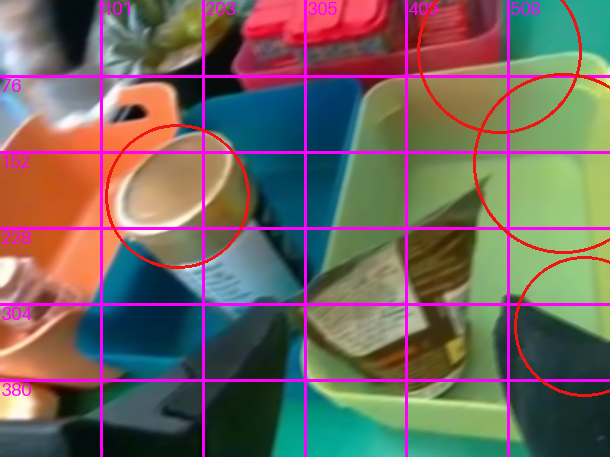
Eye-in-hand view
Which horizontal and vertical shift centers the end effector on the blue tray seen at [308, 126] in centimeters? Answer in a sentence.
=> Aiming the tool tip at the blue tray seen at [308, 126] without moving forward requires 3.7 cm to the left and 1.0 cm up.
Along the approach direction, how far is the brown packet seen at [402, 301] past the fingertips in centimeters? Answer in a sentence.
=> Measured along the approach axis, the fingertips are short of the brown packet seen at [402, 301] by 8.8 cm.
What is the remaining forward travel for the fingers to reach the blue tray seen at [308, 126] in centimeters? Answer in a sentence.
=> The approach depth from the fingertips to the blue tray seen at [308, 126] is about 25.9 cm.
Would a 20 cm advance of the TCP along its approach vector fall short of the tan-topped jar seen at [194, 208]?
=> No.
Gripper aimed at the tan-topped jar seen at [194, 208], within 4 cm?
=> No.
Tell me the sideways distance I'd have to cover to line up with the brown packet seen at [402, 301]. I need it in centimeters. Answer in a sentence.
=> The lateral move that lines the hand up with the brown packet seen at [402, 301] is 1.4 cm to the right.
